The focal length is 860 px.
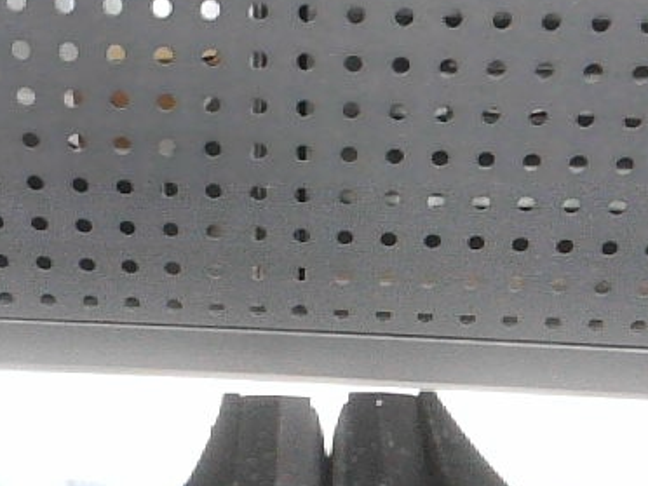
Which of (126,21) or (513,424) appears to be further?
(513,424)

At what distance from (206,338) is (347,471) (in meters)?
0.25

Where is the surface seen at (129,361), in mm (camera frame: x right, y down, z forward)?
(-76, 46, 338)

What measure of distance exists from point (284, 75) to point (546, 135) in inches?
3.60

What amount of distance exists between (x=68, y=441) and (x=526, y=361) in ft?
0.57

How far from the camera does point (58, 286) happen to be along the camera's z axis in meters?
0.33

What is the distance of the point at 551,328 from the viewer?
1.071 ft

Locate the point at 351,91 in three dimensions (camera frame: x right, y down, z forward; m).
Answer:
(0.009, -0.051, 0.291)

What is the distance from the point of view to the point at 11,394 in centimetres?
33.6

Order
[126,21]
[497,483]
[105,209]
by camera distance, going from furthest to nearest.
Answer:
[105,209], [126,21], [497,483]

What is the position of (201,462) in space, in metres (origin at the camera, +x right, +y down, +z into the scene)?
(-0.014, 0.024, 0.096)

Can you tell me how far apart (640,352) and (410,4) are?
15.8cm

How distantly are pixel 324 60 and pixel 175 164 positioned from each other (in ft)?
0.21

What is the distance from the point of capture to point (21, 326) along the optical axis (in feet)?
1.10

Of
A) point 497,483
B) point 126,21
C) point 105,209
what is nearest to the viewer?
point 497,483

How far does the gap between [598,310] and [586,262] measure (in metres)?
0.02

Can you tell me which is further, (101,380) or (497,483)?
(101,380)

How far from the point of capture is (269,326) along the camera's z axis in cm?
33.0

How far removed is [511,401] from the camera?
1.085 feet

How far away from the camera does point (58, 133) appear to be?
302 millimetres

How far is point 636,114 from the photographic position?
291mm

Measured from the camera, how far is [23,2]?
284 mm
